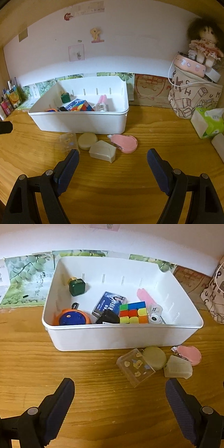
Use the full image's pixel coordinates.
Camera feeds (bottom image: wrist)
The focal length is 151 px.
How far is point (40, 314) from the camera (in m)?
0.32
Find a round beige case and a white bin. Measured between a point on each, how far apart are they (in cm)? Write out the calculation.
Round beige case: pixel (154, 357), depth: about 29.5 cm
White bin: pixel (118, 336), depth: about 25.9 cm
Gap in the image plane: about 8.3 cm
Depth gap = 29.5 - 25.9 = 3.6 cm
Total distance = sqrt(gap in the image plane^2 + depth gap^2) = sqrt(8.3^2 + 3.6^2) = 9.0 cm
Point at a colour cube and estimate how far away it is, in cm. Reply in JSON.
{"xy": [133, 312], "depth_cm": 28.9}
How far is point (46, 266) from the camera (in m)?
0.35
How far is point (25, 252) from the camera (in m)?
0.30
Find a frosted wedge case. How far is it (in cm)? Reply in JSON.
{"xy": [178, 369], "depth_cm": 27.8}
